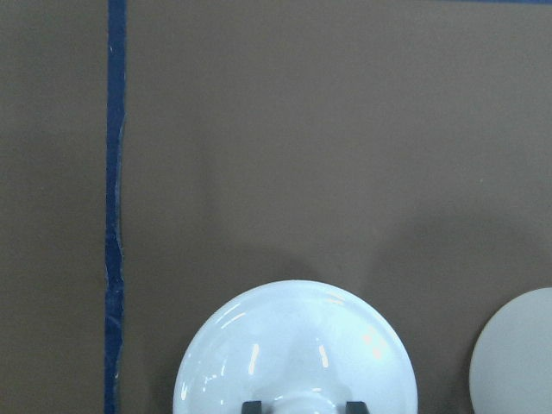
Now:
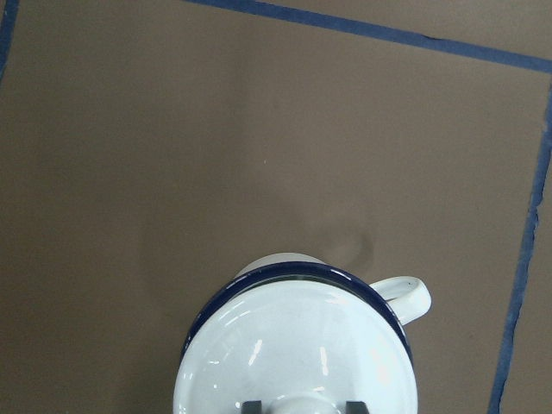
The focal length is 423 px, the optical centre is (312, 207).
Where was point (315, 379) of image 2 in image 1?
moved
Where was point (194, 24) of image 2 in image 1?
[350, 36]
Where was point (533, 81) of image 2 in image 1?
out of view
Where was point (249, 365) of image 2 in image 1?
moved
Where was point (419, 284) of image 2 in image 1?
out of view
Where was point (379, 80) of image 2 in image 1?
out of view
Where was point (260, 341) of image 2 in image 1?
moved
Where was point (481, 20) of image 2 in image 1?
out of view
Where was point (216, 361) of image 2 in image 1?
moved
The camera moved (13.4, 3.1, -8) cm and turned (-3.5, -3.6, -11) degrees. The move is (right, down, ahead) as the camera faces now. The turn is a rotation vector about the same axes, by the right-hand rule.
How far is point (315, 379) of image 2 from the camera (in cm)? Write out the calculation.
Same point in image 1: it moved, so can't triangulate
Estimated depth ≈ 13.9 cm
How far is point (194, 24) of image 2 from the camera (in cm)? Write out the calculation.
Same point in image 1: (350, 36)
Lens distortion: small
Corrected for the turn = (350, 36) rotated by (3.5, 3.6, 11) degrees = (414, 17)
Shift in x = 414 - 194 = 220 px
Pixels from centre = 414 - 312 = 102 px
Depth = (focal length × move right - pixels from centre × move ahead) / shift = (423 × 13.4 - 102 × (-8)) / 220 = (5668.2 - (-816)) / 220 = 6484.2 / 220 = 29.5 cm
